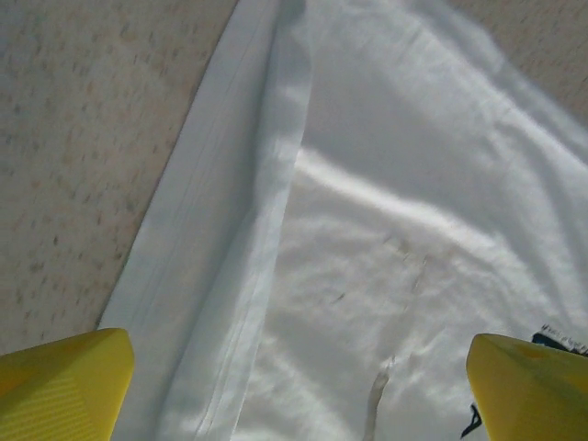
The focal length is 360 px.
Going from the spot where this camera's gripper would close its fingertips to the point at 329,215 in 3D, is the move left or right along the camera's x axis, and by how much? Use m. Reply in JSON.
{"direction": "right", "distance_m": 0.021}

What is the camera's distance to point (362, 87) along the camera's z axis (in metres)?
0.229

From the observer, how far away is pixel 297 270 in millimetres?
218

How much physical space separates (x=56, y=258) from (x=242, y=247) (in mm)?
92

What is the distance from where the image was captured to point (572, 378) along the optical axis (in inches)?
2.69

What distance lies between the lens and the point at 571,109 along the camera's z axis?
305 mm

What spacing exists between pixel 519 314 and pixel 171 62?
0.316m

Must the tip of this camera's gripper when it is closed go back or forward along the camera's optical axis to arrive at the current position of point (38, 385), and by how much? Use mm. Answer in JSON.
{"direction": "back", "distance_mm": 29}

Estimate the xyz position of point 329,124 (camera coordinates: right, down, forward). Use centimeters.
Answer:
(2.2, -5.9, 22.1)

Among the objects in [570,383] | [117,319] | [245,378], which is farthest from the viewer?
[245,378]

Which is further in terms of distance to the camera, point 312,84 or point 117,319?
point 312,84

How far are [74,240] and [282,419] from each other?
158 mm

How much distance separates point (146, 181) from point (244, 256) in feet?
0.219

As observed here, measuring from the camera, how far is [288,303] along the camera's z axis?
21.7cm

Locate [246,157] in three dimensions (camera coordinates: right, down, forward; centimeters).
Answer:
(-2.7, -3.5, 20.4)

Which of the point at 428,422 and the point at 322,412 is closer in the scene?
the point at 322,412

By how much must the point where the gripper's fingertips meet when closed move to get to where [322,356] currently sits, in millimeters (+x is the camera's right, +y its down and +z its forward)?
(17, 53, 134)

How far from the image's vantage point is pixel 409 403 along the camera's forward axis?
0.254 m

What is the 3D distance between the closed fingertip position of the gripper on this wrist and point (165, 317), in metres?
0.122

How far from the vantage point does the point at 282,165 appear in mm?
212

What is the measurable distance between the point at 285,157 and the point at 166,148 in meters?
0.066

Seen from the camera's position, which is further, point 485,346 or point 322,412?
point 322,412

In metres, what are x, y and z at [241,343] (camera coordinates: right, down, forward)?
(-0.031, 0.071, 0.207)

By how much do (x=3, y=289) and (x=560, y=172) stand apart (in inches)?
15.60

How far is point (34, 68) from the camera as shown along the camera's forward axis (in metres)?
0.165

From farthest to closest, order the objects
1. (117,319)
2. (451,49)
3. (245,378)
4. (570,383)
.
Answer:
(451,49) → (245,378) → (117,319) → (570,383)

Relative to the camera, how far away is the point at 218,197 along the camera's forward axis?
19.9 centimetres
